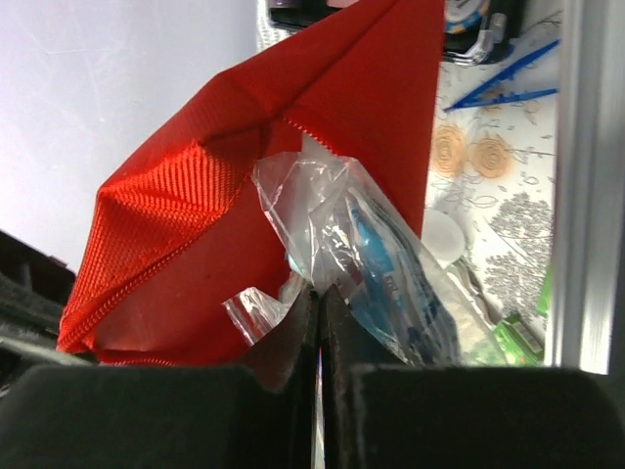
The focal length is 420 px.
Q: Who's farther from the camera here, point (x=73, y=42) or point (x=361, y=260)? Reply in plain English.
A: That's point (x=73, y=42).
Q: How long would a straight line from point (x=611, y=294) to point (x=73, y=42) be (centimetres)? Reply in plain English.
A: About 64.9 cm, straight-line.
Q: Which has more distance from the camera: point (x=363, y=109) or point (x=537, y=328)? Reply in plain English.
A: That would be point (x=537, y=328).
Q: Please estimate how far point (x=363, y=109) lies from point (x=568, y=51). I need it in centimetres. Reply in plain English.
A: It's about 5.8 cm.
